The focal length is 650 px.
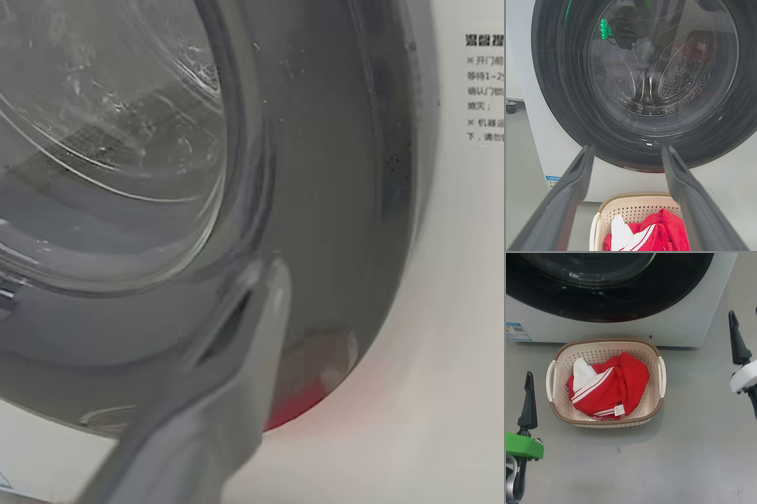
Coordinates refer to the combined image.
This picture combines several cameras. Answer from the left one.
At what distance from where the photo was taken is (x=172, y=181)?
0.369 metres

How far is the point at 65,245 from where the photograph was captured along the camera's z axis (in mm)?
410

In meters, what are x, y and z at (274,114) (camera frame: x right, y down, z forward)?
(0.008, -0.050, 0.240)

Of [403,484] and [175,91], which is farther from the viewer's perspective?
[403,484]

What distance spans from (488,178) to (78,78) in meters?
0.226

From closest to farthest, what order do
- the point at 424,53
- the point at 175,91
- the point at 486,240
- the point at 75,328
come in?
the point at 424,53 < the point at 486,240 < the point at 175,91 < the point at 75,328

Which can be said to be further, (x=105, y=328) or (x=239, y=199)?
(x=105, y=328)

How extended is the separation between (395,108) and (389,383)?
0.594 ft

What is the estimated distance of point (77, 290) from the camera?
0.393 m

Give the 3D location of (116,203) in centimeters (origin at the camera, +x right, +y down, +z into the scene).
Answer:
(-7.6, -2.9, 39.4)

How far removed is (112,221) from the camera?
39.6 centimetres

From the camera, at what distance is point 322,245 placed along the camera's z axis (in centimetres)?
25.9

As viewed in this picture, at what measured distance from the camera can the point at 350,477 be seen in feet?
1.358

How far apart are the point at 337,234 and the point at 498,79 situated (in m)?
0.084

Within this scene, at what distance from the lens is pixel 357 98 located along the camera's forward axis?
0.213 meters

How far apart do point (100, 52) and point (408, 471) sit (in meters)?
0.291

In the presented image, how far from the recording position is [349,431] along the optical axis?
0.384m
